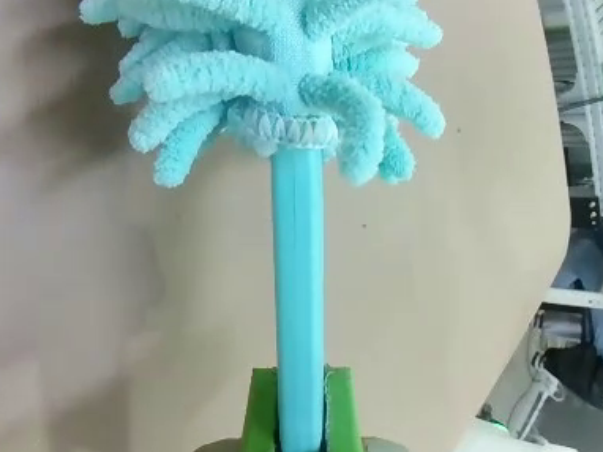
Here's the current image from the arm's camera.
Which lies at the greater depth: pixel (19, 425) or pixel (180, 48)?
pixel (19, 425)
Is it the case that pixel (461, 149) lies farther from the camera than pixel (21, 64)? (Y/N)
Y
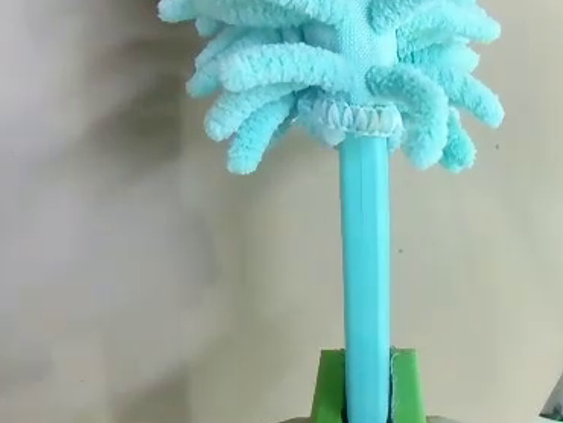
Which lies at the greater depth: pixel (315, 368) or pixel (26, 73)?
pixel (315, 368)
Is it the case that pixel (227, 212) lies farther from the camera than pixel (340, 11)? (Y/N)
Y
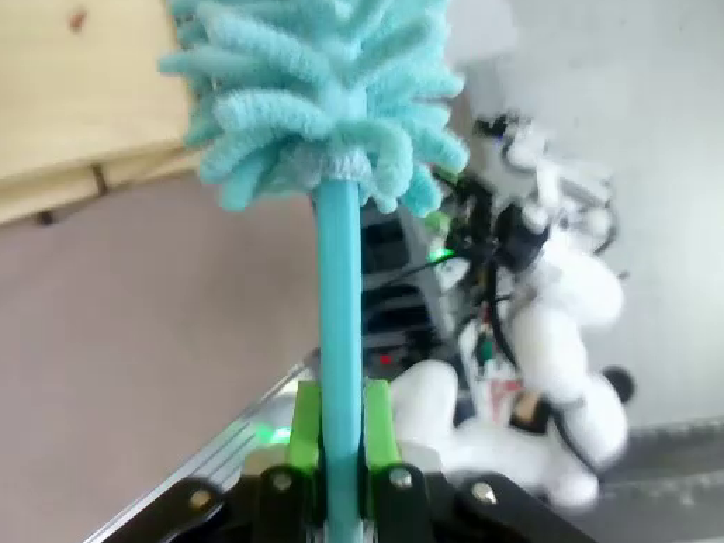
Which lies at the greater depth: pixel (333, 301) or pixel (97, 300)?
pixel (97, 300)
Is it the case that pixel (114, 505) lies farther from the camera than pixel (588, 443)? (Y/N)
N
